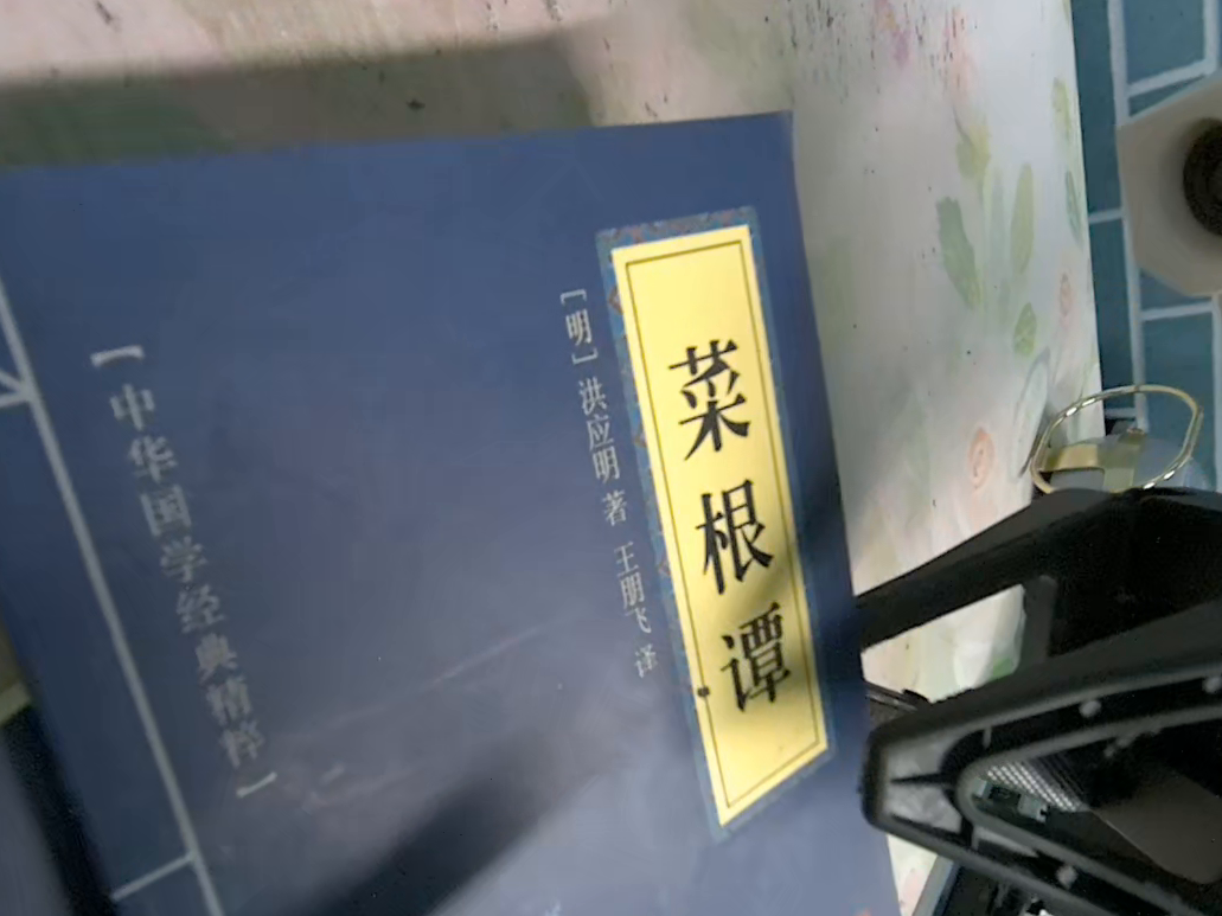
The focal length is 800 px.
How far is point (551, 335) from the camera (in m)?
0.112
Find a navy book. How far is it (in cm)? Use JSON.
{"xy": [382, 423], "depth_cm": 9.8}
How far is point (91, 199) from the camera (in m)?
0.079
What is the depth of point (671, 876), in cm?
12.6
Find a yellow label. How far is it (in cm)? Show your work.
Position in the image: (683, 280)
Edges: (679, 236), (778, 786)
Apparent size = √((778 - 679)² + (786 - 236)²) = 559 px
True size ≈ 8.8 cm
Depth = focal length · true size / apparent size = 800 · 8.8 / 559 = 12.6 cm
